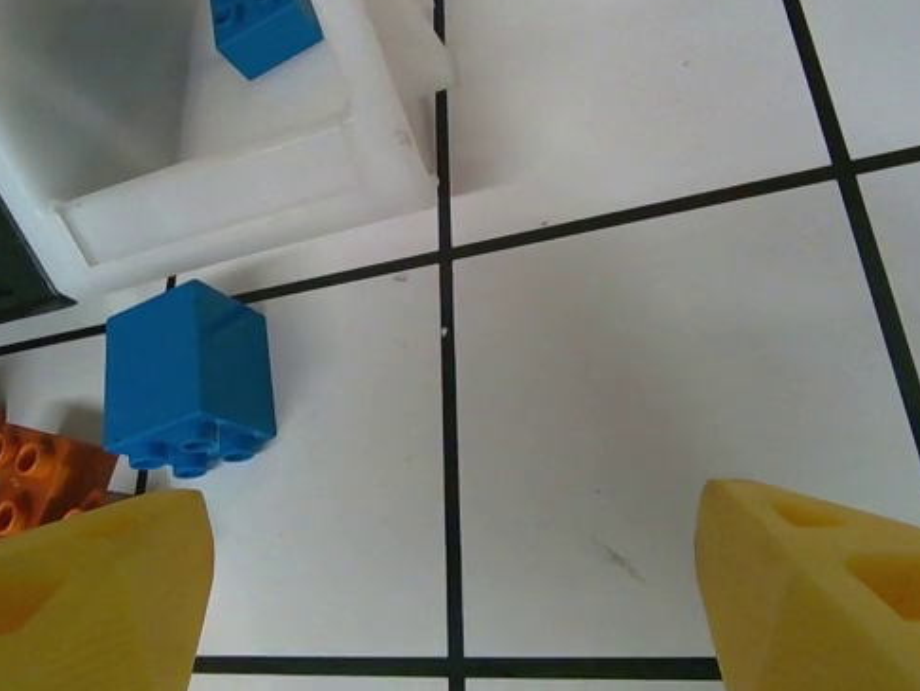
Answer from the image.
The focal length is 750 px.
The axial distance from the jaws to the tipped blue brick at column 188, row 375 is 85 mm.
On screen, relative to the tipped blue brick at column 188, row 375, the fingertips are lower.
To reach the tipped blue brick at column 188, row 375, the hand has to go left.
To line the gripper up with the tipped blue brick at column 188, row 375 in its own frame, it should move 64 mm to the left and 39 mm down.
